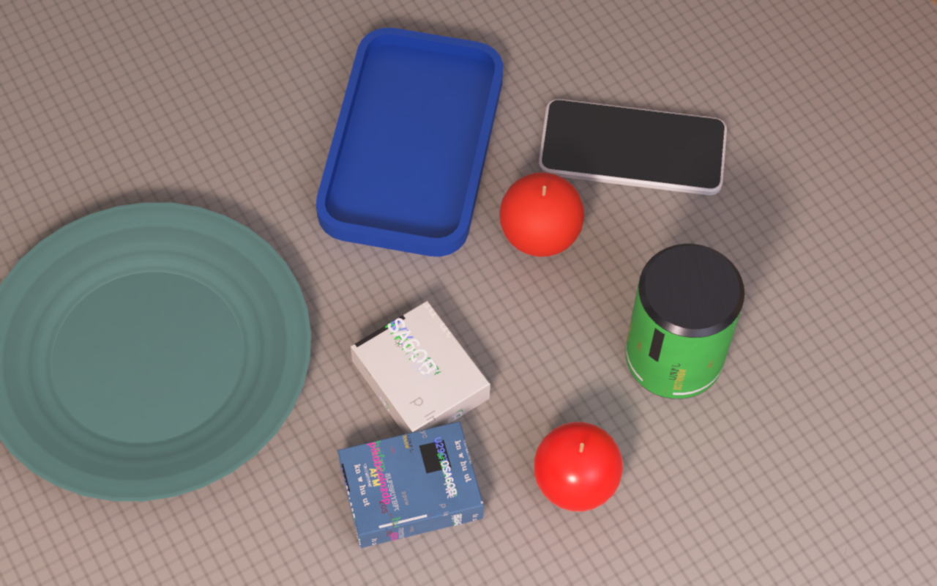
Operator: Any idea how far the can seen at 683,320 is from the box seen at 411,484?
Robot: ~0.22 m
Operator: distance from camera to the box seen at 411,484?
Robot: ~1.23 m
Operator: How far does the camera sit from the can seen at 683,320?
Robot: ~1.20 m
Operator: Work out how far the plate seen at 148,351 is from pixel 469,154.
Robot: ~0.30 m
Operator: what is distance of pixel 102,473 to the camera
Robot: ~1.25 m
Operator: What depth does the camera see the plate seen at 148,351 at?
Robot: ~1.30 m
